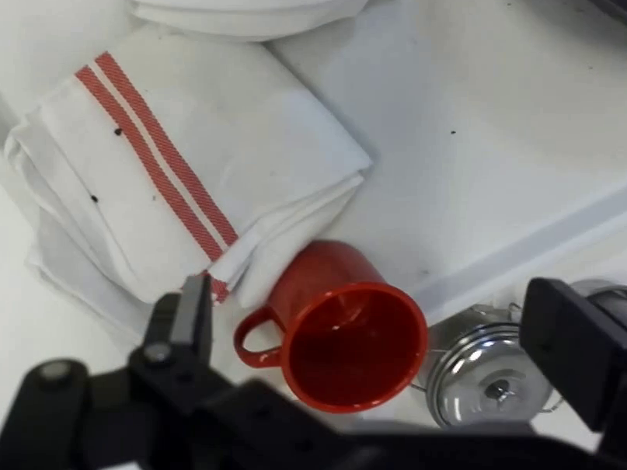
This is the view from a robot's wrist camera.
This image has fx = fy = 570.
Question: I'm curious how wide the towel seen at (186, 161) is. Measure in centimetres. No need to be exact. Number only.
Answer: 19

Question: What's the range from the camera to the metal pot seen at (486, 386) in centimetres? No need to be exact. Number only.
Answer: 42

Question: Report the depth value at the red mug seen at (348, 320). Measure in centimetres. No need to be exact. Number only.
Answer: 42

Question: Estimate the distance between the camera and the towel seen at (186, 161). Measure in centimetres. No need to be exact. Number only.
Answer: 35

